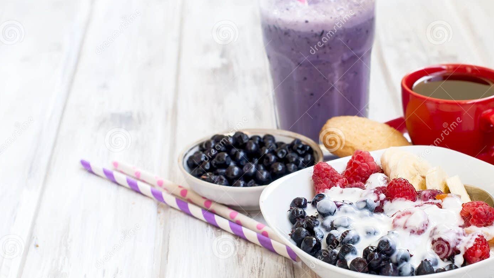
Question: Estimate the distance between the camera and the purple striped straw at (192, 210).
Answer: 63.8 centimeters

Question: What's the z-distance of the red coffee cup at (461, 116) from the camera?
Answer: 63.8 centimeters

